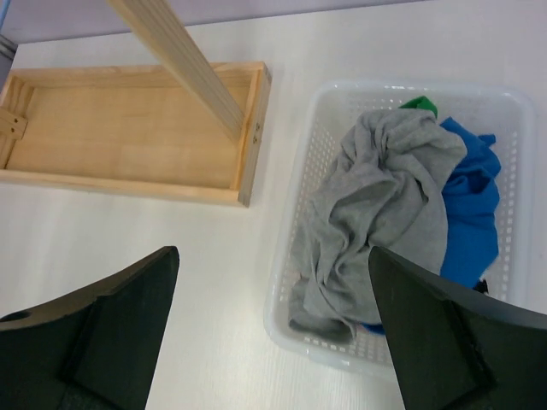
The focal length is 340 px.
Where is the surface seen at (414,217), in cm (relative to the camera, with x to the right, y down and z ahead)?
(13.1, 0.8, 31.7)

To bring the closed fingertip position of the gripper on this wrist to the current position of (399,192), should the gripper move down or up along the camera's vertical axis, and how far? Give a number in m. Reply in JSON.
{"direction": "up", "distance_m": 0.035}

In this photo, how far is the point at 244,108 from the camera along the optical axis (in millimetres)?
582

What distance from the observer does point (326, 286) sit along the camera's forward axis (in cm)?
35.2

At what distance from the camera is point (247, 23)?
0.634m

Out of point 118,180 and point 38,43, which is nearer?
point 118,180

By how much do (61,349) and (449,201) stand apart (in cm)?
36.0

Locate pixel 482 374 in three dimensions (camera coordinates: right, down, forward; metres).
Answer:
(0.043, 0.034, 0.069)

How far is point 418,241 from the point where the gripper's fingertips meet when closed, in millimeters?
213

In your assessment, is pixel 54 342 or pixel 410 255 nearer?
pixel 54 342

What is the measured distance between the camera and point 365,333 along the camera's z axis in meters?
0.404

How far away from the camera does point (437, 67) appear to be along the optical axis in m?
0.522

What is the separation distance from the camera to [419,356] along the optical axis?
9.9 cm

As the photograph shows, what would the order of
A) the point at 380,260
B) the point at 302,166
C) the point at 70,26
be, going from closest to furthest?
the point at 380,260
the point at 302,166
the point at 70,26

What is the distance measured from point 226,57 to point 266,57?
0.078 meters

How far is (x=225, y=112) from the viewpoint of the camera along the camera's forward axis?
0.466 metres

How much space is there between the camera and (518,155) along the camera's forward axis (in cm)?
37.6

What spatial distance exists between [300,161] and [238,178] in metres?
0.118

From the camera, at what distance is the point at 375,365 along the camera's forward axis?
1.161 ft

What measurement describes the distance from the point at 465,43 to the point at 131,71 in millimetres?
573

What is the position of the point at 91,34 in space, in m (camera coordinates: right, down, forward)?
(-0.411, -0.385, 0.731)

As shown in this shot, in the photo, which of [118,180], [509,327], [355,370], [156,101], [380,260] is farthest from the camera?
[156,101]

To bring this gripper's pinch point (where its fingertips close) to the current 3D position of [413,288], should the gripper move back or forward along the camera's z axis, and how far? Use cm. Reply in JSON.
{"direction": "back", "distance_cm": 4.6}

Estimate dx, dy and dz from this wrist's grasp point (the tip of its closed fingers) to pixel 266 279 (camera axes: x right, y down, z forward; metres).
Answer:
(-0.014, 0.088, 0.359)

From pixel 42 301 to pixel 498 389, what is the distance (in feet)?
2.367

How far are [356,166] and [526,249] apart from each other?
0.199m

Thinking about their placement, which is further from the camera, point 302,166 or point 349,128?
point 349,128
